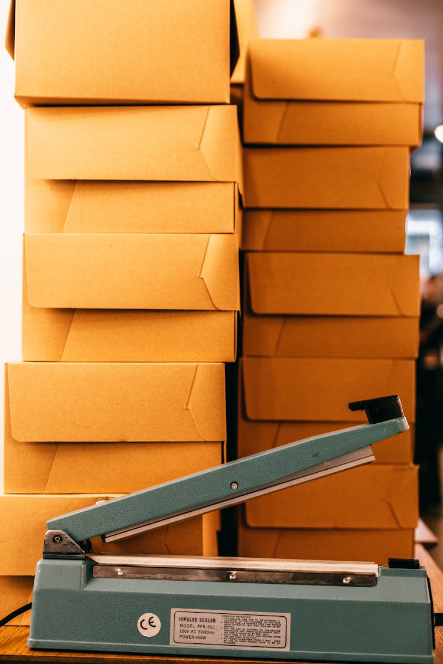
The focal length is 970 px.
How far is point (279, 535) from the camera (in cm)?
140.4
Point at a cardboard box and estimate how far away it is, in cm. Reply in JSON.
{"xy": [116, 402], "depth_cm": 120.9}
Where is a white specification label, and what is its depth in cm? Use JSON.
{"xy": [230, 628], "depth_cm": 106.5}
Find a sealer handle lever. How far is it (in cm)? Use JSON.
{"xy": [379, 408], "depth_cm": 109.1}
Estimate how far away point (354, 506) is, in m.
1.382
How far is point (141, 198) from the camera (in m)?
1.224
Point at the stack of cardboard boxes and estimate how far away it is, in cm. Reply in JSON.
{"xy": [329, 285], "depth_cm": 140.0}
